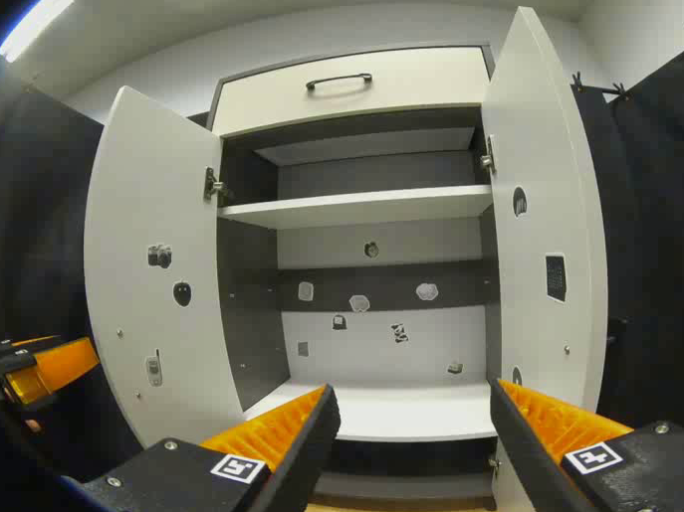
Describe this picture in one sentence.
Orange and black gripper fingers are in front of a white and dark grey cabinet whose two doors stand open, with small grey and black sticker-like patches on the doors and back panel.
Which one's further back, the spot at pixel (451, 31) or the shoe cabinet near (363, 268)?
the spot at pixel (451, 31)
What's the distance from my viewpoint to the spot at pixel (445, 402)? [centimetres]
56.2 cm
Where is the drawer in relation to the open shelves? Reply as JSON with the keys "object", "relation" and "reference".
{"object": "drawer", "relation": "above", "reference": "open shelves"}
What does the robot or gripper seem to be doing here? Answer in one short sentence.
It seems to be working at an open cabinet, perhaps opening or closing its doors.
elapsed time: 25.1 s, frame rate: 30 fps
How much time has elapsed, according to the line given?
The elapsed time is 25.1 s.
